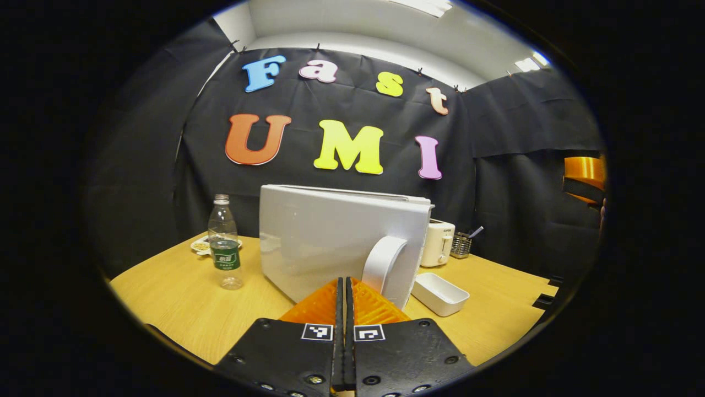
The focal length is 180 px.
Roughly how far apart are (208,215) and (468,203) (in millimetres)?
1474

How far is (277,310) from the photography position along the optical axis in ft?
0.780

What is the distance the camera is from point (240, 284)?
0.274 metres

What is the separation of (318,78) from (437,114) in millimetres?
794

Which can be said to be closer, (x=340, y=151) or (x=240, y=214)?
(x=240, y=214)

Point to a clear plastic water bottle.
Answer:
[224, 242]

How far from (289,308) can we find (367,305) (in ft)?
0.809

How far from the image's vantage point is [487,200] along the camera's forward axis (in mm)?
873

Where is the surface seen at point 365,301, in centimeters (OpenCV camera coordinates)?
(1.0, 7.5, 10.0)

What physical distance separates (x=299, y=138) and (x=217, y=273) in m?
0.727

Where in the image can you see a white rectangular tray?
(439,294)

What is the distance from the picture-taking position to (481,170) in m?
0.918

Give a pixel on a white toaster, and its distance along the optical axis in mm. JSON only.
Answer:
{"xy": [438, 242], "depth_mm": 480}

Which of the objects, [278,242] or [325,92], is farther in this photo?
[325,92]

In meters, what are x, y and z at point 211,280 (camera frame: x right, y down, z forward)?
(-0.309, 0.199, 0.260)

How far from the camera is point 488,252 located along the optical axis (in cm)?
82.9

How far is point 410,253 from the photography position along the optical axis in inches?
5.35

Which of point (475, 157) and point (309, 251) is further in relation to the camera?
point (475, 157)

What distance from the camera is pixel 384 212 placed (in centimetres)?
15.0

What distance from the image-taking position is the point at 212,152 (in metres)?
0.604
